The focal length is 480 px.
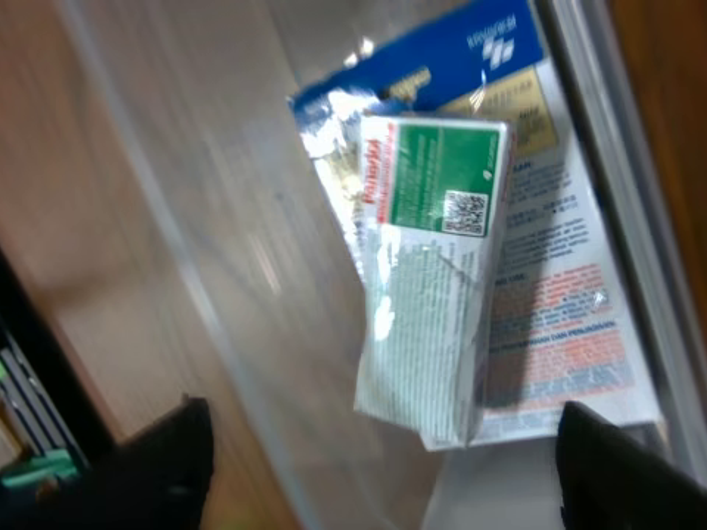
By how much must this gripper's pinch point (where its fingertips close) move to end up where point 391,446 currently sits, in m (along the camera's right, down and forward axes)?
(0.016, 0.070, 0.178)

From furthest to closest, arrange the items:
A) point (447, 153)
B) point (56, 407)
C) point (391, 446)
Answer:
point (56, 407)
point (391, 446)
point (447, 153)

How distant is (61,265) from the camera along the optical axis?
347 mm

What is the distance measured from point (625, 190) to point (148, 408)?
0.339 meters

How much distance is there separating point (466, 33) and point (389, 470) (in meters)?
0.233

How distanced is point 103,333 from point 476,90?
0.308 metres

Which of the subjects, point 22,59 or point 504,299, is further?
point 22,59

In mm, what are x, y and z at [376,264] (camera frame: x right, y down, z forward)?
(9, 0, 176)

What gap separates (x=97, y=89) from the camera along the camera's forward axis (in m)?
0.283

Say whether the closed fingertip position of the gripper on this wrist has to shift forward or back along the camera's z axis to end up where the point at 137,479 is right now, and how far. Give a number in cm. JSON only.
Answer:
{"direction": "back", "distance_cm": 2.7}

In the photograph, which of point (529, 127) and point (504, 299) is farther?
point (504, 299)

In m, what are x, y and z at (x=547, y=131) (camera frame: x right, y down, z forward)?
(0.068, -0.047, 0.162)

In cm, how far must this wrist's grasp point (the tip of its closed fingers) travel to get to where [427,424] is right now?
10.0

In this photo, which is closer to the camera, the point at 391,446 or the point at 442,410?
the point at 442,410

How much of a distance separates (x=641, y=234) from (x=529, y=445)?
0.364 feet

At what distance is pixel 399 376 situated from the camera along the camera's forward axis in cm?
18.5

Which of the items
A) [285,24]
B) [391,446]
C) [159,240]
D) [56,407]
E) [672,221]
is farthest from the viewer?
[56,407]

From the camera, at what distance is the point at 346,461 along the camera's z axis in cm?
29.1

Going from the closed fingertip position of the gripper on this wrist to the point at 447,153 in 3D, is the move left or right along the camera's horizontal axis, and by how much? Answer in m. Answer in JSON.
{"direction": "right", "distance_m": 0.025}

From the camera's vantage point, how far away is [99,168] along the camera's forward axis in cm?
30.2

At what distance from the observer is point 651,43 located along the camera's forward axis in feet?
0.540

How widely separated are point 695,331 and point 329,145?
0.557ft

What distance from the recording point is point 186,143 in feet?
0.880

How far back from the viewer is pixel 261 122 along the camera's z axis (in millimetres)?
244

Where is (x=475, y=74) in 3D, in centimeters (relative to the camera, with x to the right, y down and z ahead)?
(4.3, -6.7, 16.6)

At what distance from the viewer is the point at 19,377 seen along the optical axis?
1.231ft

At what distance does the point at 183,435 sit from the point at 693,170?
0.191 m
